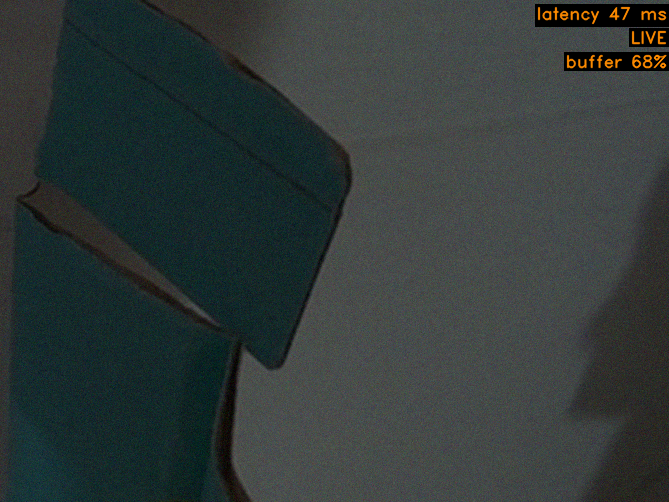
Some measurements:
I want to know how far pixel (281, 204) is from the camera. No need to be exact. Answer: 3 inches
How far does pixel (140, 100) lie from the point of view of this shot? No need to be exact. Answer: 4 inches
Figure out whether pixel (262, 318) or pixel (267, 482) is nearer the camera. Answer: pixel (262, 318)
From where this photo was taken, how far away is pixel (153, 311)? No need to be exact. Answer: 4 inches
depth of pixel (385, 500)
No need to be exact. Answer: 8 inches
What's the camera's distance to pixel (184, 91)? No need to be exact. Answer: 4 inches
